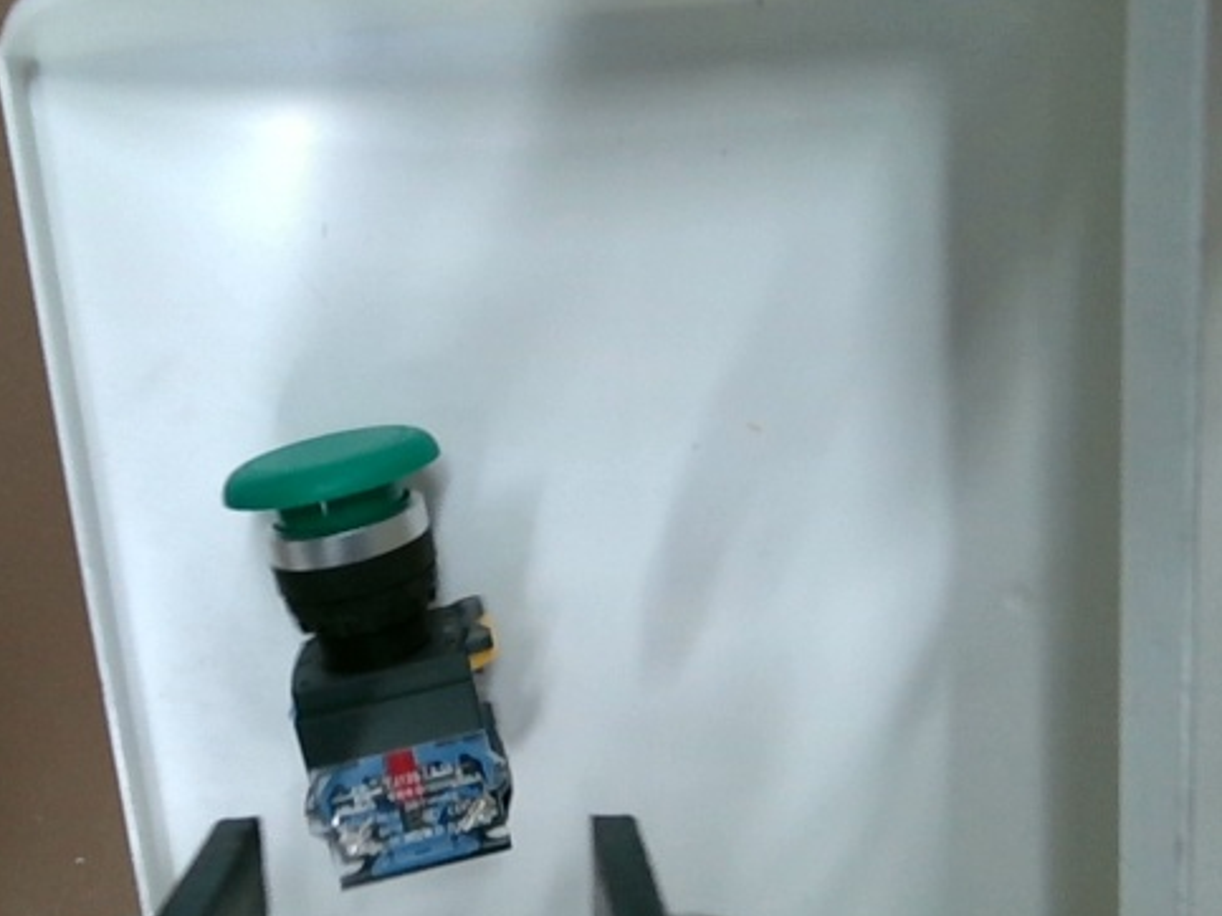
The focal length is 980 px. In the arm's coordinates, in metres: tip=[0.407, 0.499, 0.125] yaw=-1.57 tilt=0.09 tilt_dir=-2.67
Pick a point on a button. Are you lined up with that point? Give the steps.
Button: at (365, 641)
Going straight down, the gripper lands at: (428, 711)
Gap right in the image ≈ -0.015 m
Gap up in the image ≈ 0.015 m
Image right, in the arm's axes = (cos(yaw), sin(yaw)) = (cos(-1.57), sin(-1.57)) = (0.001, -1.000)
Image up, in the arm's axes = (-sin(yaw), cos(yaw)) = (1.000, 0.001)
Move = gap right × image right + gap up × image up = -0.015 × (0.001, -1.000) + 0.015 × (1.000, 0.001) = (0.015, 0.015) m
New position = tip + move = (0.407, 0.499) + (0.015, 0.015) = (0.422, 0.514) m
Distance to move = √(0.015² + 0.015²) = 0.021 m
Lined up (within 0.02 m)? 0.021 ≥ 0.02, so no
